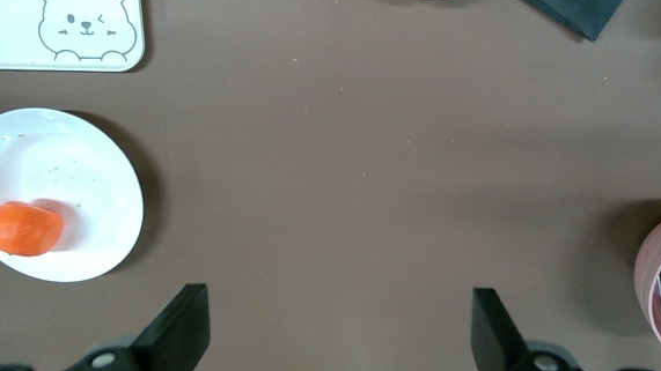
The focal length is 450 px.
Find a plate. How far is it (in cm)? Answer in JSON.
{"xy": [63, 167], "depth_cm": 56.4}
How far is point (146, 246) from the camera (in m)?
0.592
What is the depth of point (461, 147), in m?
0.555
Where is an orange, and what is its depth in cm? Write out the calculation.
Pixel: (31, 228)
Endpoints: (31, 205), (31, 256)
Apparent size = 256 − 205 = 51 px
Real size ≈ 6.1 cm
Distance from the camera = focal length × real size / apparent size = 450 × 6.1 / 51 = 53.8 cm
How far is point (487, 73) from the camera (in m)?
0.534
